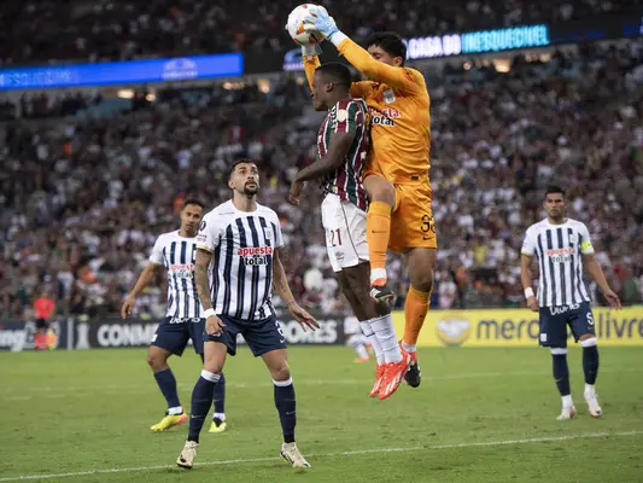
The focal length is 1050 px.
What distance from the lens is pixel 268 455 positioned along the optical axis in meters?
10.5

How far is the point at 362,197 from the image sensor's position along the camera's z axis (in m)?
8.92

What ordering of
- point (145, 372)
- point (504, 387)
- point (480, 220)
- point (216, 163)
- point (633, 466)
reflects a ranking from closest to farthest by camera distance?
1. point (633, 466)
2. point (504, 387)
3. point (145, 372)
4. point (480, 220)
5. point (216, 163)

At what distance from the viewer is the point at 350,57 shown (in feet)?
27.4

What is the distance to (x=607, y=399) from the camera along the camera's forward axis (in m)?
15.3

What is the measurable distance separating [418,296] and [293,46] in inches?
1204

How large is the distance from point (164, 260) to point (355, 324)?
46.2ft

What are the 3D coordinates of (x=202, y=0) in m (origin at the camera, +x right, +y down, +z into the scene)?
(-4.94, -9.95, 43.39)

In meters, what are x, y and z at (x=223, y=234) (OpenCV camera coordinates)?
(-0.91, -0.06, 9.83)

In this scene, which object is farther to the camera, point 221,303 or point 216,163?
point 216,163

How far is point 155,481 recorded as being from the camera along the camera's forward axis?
882cm

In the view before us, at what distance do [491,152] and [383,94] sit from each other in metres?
25.7

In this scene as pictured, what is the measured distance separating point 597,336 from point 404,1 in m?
17.3

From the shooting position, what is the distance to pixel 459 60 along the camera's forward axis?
121 ft

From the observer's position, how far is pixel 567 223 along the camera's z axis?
46.0ft

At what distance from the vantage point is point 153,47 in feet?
138

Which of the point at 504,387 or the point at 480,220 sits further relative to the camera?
the point at 480,220

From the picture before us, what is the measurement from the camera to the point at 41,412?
15324 mm

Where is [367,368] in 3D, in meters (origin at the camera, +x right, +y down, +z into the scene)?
(0.98, 2.72, 22.41)

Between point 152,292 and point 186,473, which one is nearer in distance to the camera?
point 186,473

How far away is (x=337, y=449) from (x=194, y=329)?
3589 mm

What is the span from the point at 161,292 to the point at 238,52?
37.8ft

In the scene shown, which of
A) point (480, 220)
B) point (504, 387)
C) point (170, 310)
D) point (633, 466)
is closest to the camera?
point (633, 466)
